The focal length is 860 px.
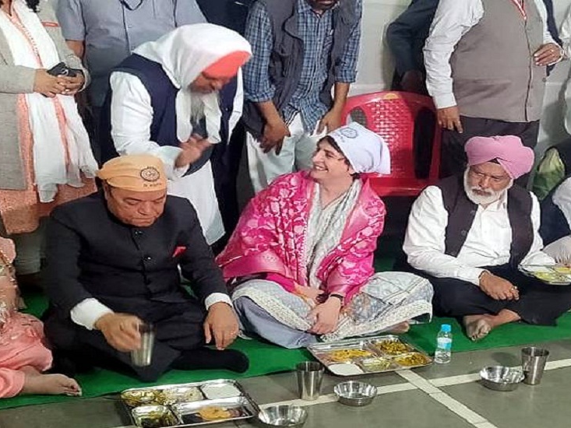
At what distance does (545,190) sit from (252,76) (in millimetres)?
1838

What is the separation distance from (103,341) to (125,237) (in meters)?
0.37

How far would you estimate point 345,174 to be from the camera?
352cm

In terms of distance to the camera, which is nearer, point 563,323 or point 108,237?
point 108,237

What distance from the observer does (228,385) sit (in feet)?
9.61

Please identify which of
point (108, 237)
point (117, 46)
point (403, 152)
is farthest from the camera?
point (403, 152)

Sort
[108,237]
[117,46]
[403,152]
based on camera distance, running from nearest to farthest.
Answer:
[108,237]
[117,46]
[403,152]

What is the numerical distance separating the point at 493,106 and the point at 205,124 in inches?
64.2

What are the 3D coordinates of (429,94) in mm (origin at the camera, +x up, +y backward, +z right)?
(637, -4552, 768)

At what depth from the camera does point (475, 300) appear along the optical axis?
368 centimetres

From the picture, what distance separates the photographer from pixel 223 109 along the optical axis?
367cm

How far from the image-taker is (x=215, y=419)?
269 centimetres

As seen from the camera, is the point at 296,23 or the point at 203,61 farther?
the point at 296,23

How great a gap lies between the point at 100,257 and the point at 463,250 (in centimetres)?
165

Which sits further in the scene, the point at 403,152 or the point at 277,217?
the point at 403,152

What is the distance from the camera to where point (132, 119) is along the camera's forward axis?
11.2ft

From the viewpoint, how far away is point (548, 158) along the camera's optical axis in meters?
4.74

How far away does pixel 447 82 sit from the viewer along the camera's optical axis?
436 centimetres

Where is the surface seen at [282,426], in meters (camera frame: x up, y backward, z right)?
(-0.67, -2.68, -0.01)

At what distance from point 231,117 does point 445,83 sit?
1241 millimetres

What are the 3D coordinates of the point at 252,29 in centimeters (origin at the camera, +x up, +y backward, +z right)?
(84, -391, -15)

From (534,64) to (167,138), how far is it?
2.06 meters

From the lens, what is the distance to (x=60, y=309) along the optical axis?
117 inches
